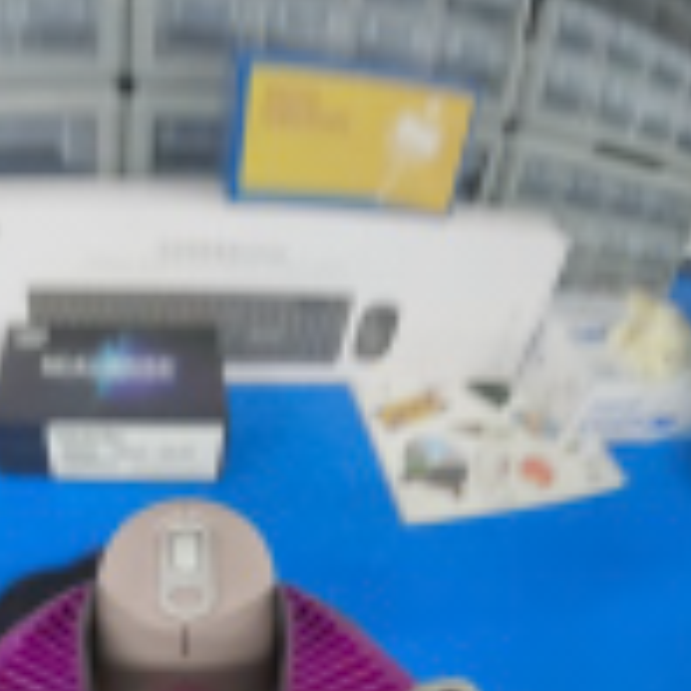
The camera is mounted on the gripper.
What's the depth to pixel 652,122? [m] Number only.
0.49

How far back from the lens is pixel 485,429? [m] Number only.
0.48

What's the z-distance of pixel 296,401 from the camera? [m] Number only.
0.45

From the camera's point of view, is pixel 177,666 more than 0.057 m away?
Yes

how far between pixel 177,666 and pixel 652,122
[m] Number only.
0.57

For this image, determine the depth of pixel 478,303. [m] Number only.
0.47

